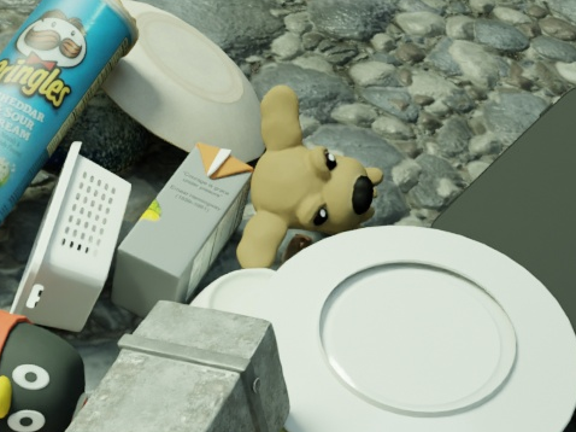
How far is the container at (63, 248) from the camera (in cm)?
77.2
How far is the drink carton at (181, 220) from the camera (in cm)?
80.4
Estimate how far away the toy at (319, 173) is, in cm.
81.7
